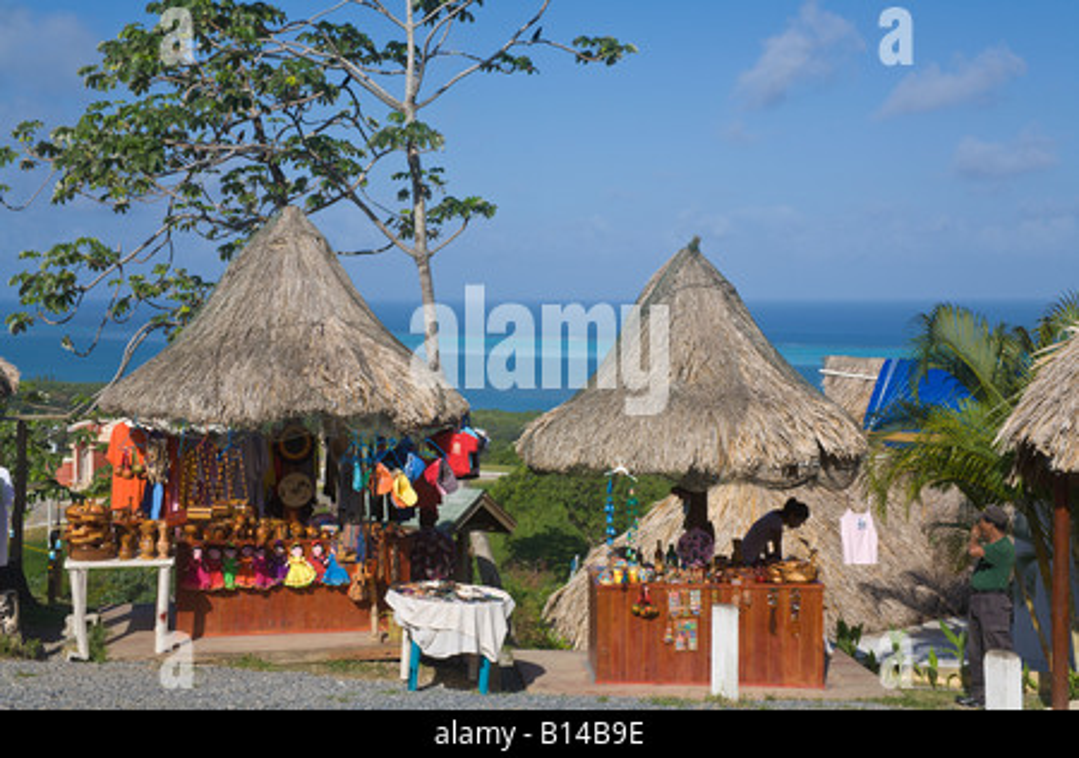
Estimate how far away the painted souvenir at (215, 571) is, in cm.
1075.8
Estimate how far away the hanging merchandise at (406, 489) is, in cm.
1071.9
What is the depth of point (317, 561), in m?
10.953
